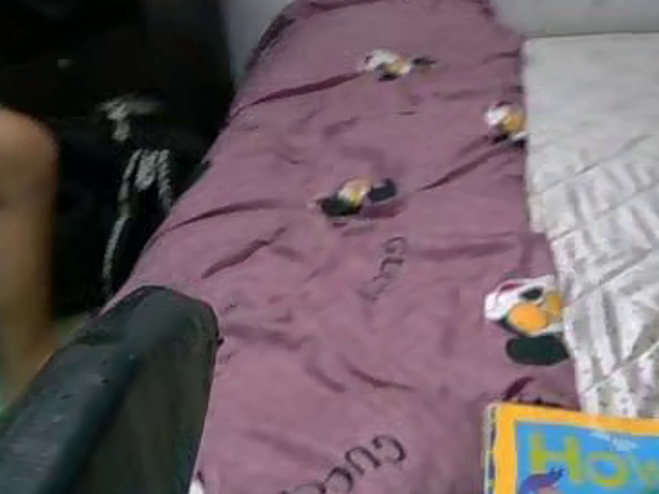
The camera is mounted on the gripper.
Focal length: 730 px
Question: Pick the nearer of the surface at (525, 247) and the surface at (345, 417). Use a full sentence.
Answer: The surface at (525, 247) and the surface at (345, 417) differ in depth, and the closer of them is the surface at (345, 417).

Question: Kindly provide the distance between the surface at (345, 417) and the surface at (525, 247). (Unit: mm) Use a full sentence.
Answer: The direct distance between the surface at (345, 417) and the surface at (525, 247) works out to 305 millimeters.

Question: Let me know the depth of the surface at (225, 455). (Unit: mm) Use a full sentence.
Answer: The surface at (225, 455) sits 510 millimeters from the camera.

